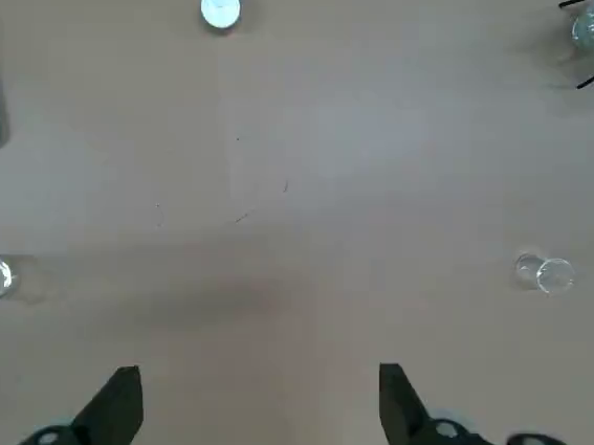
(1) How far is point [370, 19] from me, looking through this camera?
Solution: 57.8 cm
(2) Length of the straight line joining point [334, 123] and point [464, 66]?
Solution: 20.2 cm
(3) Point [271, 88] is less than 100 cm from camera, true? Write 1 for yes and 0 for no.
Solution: 1
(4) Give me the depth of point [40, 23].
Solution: 57.2 cm
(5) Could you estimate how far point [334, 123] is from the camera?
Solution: 59.4 cm
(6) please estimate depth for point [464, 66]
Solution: 58.8 cm
